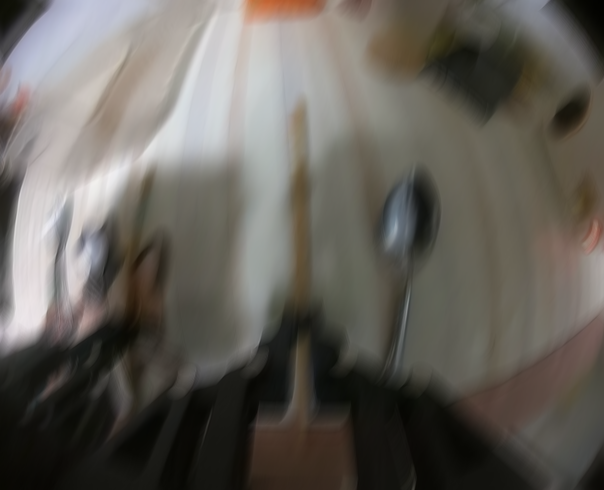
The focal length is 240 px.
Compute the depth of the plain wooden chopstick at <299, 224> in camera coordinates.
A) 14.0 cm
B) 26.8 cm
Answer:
A)
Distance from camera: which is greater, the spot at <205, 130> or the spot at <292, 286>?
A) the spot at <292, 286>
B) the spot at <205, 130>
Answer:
B)
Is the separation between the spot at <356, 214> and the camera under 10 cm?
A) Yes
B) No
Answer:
B)
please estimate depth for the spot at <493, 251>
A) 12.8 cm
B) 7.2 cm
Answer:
A)
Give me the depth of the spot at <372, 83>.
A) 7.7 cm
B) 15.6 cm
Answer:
B)
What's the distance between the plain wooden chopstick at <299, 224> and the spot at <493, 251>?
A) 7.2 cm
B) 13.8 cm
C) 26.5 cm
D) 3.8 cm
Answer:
B)
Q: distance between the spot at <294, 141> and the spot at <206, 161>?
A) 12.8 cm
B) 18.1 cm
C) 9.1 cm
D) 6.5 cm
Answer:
D)
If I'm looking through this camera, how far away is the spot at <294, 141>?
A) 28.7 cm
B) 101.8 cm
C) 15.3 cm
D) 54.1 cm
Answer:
C)
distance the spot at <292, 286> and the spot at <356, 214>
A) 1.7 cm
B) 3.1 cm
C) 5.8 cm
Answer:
C)
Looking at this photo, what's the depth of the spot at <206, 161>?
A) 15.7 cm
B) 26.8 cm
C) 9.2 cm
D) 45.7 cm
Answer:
A)
